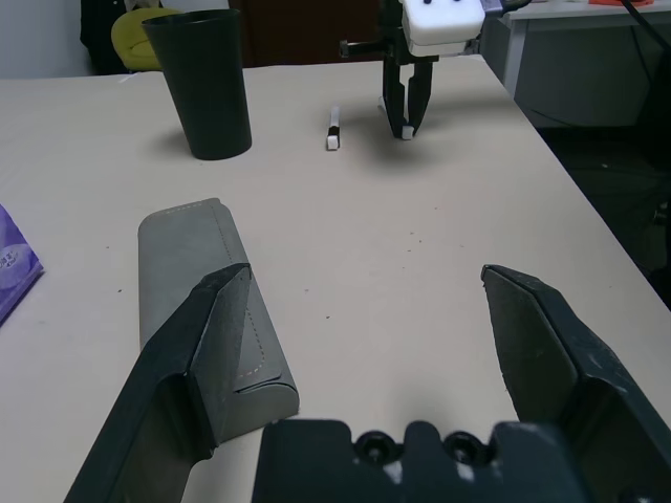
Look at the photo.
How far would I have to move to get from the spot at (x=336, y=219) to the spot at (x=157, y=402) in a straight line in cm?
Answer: 22.4 centimeters
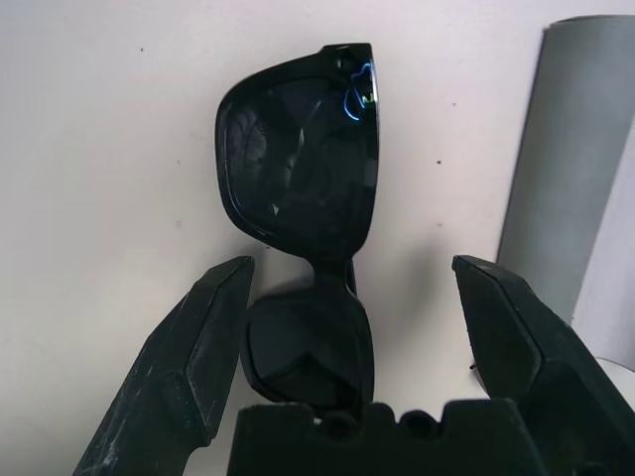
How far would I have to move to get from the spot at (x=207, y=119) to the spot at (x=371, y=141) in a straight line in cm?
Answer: 5.5 centimeters
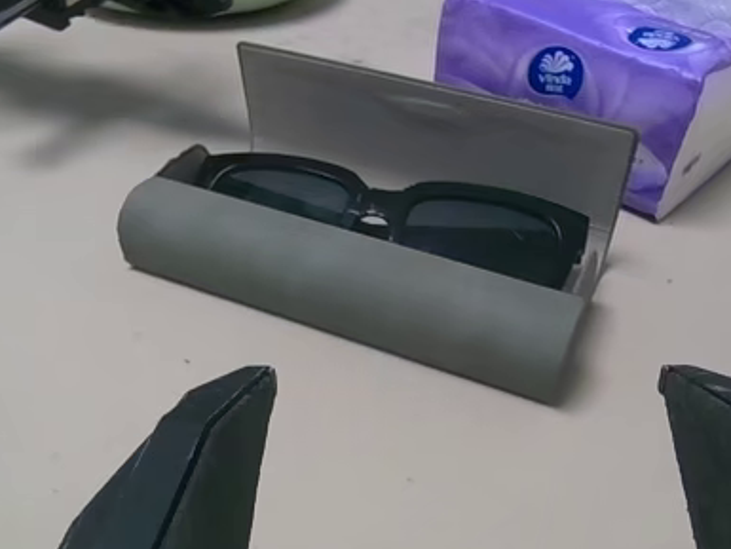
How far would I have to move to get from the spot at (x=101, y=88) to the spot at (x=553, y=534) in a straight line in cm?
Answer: 31.2 centimeters
